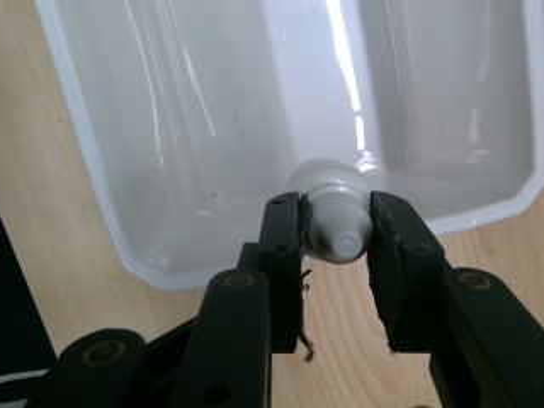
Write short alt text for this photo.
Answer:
A black gripper holds a small whitish bottle-like object at the edge of a shallow white container on a wooden table.
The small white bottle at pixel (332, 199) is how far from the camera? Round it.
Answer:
4 inches.
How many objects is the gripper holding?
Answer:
Just one
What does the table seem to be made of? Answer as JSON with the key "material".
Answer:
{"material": "wood"}
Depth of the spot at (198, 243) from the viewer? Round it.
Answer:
8 inches.
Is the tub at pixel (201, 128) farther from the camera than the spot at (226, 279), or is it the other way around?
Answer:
The tub at pixel (201, 128).
